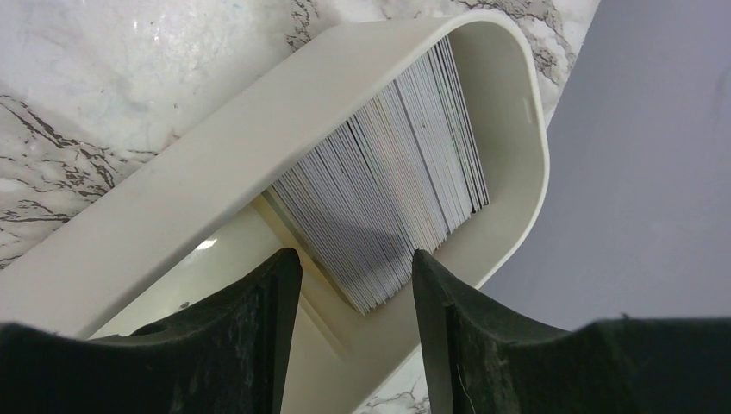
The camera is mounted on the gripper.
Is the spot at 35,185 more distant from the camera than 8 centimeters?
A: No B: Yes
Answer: B
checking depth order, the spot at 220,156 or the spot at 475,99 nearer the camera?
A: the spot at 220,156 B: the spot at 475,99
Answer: A
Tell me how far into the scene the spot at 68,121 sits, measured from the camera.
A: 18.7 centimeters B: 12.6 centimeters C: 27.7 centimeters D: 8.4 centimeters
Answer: B
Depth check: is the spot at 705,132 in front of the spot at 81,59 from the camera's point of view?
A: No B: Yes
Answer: A
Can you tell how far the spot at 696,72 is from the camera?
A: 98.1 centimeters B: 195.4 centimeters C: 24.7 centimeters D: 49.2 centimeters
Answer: C
